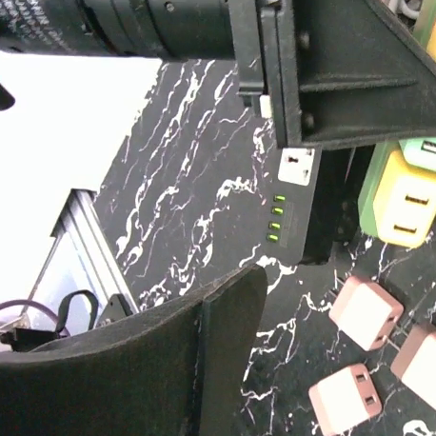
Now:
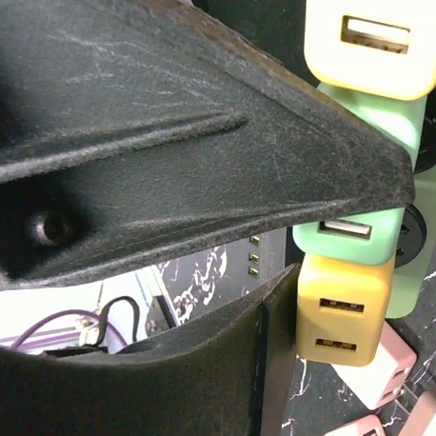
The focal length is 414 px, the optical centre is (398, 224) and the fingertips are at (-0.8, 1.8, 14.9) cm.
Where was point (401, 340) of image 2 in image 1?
[390, 295]
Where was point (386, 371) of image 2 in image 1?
[382, 315]
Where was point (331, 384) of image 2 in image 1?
[320, 346]
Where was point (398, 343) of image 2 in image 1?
[389, 296]
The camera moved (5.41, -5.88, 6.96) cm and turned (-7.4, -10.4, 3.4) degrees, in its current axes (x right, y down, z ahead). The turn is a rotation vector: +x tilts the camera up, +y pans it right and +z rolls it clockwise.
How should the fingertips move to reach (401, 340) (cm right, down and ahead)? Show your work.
Same point in image 1: (390, 295)
Lens distortion: small
With the camera's turn undone = (390, 295) rotated by (7.4, 10.4, -3.4) degrees = (468, 239)
Disparity in y = 239 − 340 = -101 px
Pixels from centre = 239 − 224 = 15 px
Depth = (focal length × move down − pixels from centre × move ahead) ÷ disparity = (414 × (-5.88) − 15 × 6.96) ÷ (-101) = (-2434.32 − 104.4) ÷ (-101) = -2538.72 ÷ (-101) = 25.1 cm
Right of the camera = (x − centre x) × depth ÷ focal length = (401 − 398) × 25.1 ÷ 414 = 0.2 cm
Down from the camera = (y − centre y) × depth ÷ focal length = (340 − 224) × 25.1 ÷ 414 = 7.0 cm
From the fingertips = (right, down, depth) − fingertips = (0.2, 7.0, 25.1) − (-0.8, 1.8, 14.9) = (1.0, 5.2, 10.2) cm
If I closed now, would that point be between the fingertips? no
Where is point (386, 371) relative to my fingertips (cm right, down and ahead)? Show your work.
Same point in image 1: (382, 315)
Lens distortion: small
With the camera's turn undone = (382, 315) rotated by (7.4, 10.4, -3.4) degrees = (461, 259)
Disparity in y = 259 − 371 = -112 px
Pixels from centre = 259 − 224 = 35 px
Depth = (focal length × move down − pixels from centre × move ahead) ÷ disparity = (414 × (-5.88) − 35 × 6.96) ÷ (-112) = (-2434.32 − 243.6) ÷ (-112) = -2677.92 ÷ (-112) = 23.9 cm
Right of the camera = (x − centre x) × depth ÷ focal length = (386 − 398) × 23.9 ÷ 414 = -0.7 cm
Down from the camera = (y − centre y) × depth ÷ focal length = (371 − 224) × 23.9 ÷ 414 = 8.5 cm
From the fingertips = (right, down, depth) − fingertips = (-0.7, 8.5, 23.9) − (-0.8, 1.8, 14.9) = (0.1, 6.7, 9.0) cm
If I closed now, would that point be between the fingertips? no
